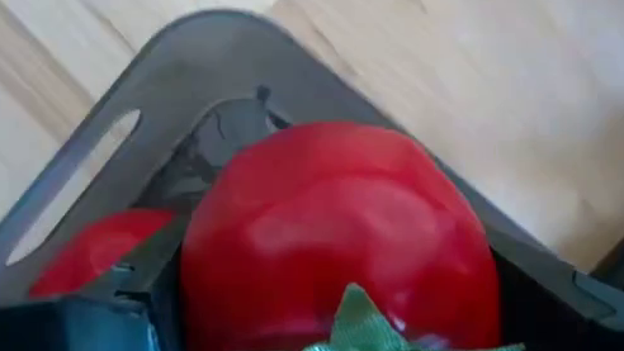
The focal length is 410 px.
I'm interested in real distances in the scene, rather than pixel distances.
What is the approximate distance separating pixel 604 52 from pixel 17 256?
0.298 meters

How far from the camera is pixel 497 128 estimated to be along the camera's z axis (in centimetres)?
20.4

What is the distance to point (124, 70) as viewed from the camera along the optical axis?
181mm

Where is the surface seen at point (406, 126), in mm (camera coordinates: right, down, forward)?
(45, -24, 198)

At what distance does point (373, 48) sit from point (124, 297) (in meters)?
0.163

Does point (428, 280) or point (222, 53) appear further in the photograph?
point (222, 53)

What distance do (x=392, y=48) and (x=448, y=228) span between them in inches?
5.57

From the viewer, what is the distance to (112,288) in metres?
0.065

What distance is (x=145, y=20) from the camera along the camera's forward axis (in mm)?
180

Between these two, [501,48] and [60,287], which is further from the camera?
[501,48]

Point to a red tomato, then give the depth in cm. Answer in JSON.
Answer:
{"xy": [339, 228], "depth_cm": 6.8}

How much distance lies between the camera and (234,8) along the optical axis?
0.184 metres

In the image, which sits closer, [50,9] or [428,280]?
[428,280]

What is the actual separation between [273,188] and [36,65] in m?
0.160

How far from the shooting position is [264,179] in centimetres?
7.6

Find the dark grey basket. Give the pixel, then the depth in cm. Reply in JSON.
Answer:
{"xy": [161, 63], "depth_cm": 18.2}

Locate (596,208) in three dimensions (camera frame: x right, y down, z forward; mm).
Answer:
(149, 17, 214)

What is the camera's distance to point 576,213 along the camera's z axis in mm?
212

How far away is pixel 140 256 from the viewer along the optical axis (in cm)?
7.7
